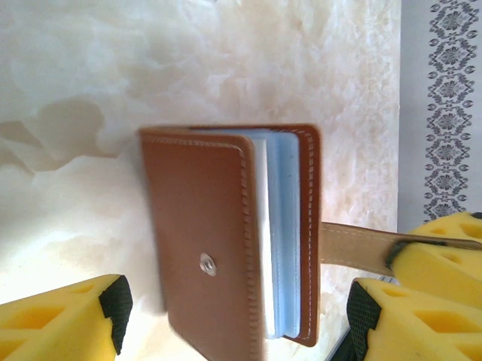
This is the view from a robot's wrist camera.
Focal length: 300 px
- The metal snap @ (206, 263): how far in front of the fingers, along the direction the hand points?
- Approx. 2.5 cm
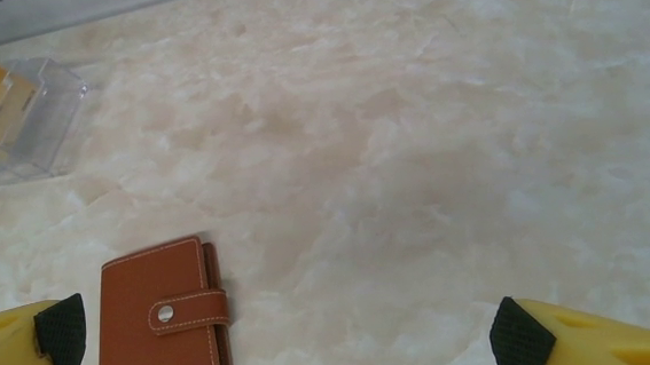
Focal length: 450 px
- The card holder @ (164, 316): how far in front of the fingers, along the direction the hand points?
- Approx. 13.1 cm
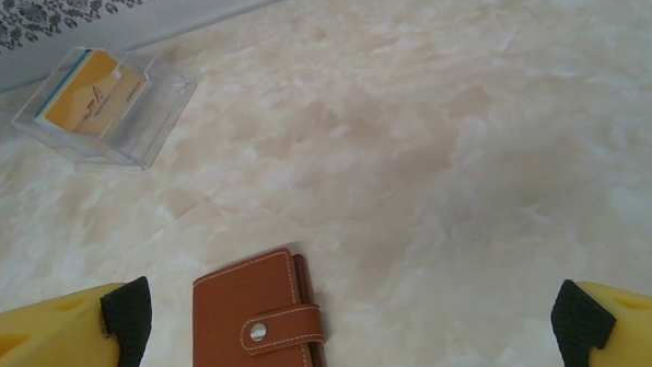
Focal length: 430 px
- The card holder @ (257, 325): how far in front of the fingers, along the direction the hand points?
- Approx. 11.2 cm
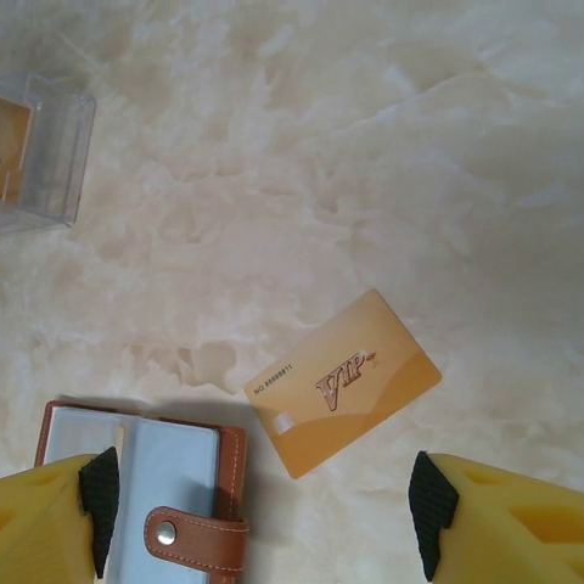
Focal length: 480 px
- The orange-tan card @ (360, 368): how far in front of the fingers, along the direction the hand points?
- Approx. 12.1 cm
